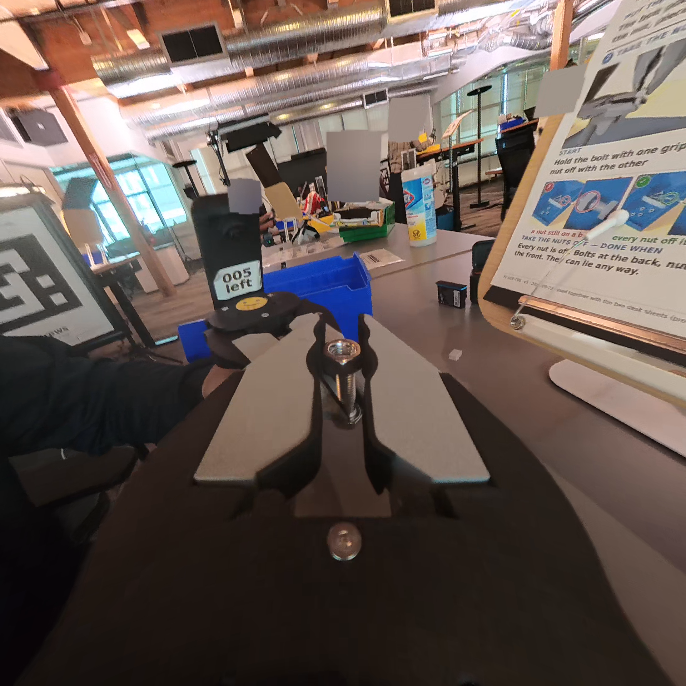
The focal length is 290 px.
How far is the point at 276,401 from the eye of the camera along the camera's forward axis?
0.273 feet

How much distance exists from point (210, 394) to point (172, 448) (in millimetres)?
19

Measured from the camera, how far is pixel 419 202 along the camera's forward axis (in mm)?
830

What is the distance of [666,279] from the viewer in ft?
0.559

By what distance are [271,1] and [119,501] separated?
584.9 cm

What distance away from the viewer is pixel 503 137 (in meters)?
2.148

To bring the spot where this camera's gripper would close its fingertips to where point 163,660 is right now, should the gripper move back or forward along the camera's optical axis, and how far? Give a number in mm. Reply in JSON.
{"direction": "back", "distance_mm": 115}

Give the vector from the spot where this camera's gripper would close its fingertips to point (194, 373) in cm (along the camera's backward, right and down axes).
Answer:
(-18.1, -17.2, 4.9)

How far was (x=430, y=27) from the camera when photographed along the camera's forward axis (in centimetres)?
390.5

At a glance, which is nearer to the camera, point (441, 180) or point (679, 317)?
point (679, 317)

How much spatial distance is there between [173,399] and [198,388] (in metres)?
0.043

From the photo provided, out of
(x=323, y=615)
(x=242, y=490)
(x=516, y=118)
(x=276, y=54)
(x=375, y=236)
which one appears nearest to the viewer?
(x=323, y=615)

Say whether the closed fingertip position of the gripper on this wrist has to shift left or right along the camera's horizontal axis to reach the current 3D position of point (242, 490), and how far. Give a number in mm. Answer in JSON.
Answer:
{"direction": "left", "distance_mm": 21}

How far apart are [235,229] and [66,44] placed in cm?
578.7

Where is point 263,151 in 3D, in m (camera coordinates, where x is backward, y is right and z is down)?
(-1.695, -0.470, -1.127)

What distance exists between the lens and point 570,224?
0.735 feet

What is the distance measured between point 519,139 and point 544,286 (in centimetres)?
249.4

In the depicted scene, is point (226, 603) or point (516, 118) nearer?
point (226, 603)

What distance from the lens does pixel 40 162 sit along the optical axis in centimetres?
463.4

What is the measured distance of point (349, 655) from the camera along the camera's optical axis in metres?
0.038

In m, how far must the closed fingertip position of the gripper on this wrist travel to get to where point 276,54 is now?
5.156

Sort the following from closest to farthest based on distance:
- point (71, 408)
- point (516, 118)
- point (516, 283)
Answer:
1. point (516, 283)
2. point (71, 408)
3. point (516, 118)

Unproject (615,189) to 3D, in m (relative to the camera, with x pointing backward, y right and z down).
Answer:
(-0.200, 0.190, -0.107)

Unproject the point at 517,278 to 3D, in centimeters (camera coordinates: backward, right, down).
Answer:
(-25.7, 15.6, -5.7)

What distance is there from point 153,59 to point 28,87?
5.635 ft

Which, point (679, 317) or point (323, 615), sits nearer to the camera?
point (323, 615)

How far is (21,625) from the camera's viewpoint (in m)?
0.258
